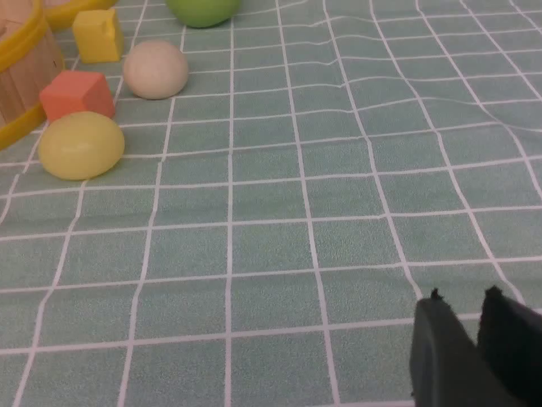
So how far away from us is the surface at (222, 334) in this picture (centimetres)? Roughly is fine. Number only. 26
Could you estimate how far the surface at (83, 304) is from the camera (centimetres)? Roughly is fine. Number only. 28
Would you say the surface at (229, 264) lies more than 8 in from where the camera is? yep
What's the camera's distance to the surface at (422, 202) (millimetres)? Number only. 316
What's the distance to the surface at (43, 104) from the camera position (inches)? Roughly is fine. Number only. 15
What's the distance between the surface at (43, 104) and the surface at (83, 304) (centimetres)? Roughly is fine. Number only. 17
